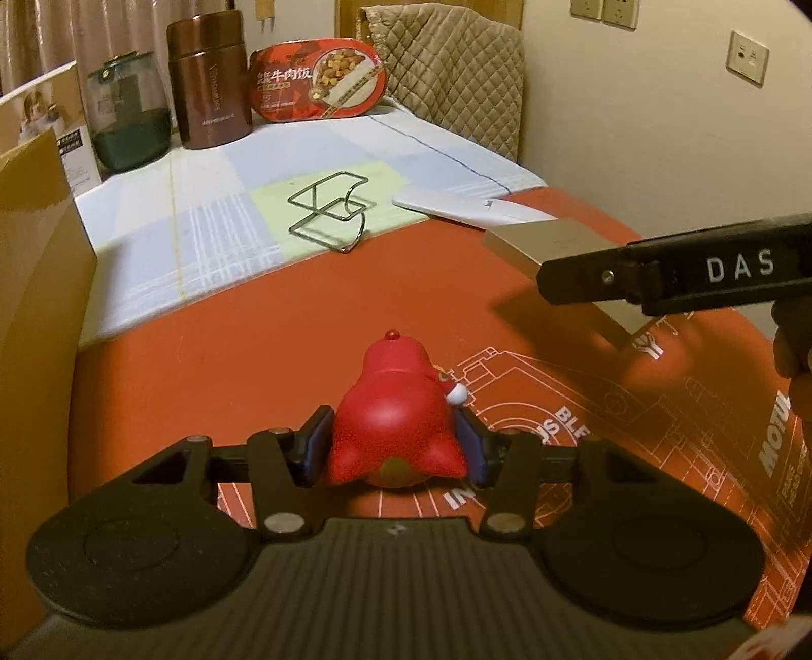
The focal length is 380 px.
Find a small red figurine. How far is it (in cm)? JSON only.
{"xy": [393, 427], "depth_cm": 11.9}
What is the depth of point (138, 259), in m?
0.255
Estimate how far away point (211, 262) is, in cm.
25.2
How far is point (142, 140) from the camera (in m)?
0.383
